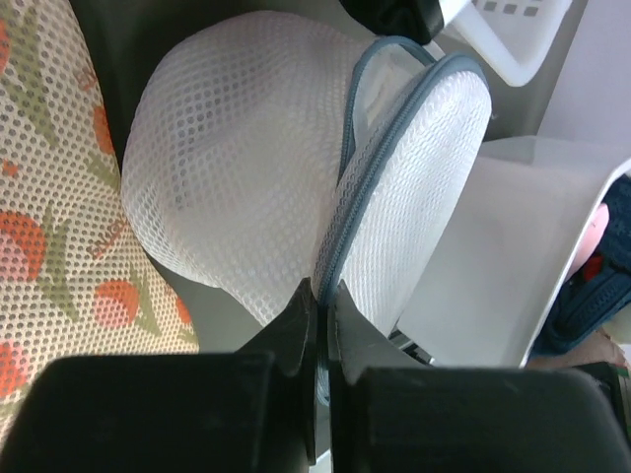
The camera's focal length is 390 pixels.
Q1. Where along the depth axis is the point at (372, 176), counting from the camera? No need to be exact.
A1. 123 millimeters.

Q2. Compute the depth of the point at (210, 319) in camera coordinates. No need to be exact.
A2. 285 millimeters.

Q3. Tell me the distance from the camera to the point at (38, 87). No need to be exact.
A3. 126 millimeters.

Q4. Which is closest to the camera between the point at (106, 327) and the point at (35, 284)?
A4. The point at (35, 284).

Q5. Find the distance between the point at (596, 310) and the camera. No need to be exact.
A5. 313 millimeters.

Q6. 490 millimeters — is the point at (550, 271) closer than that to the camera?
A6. Yes.

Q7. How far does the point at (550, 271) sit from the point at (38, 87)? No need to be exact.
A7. 349 millimeters.

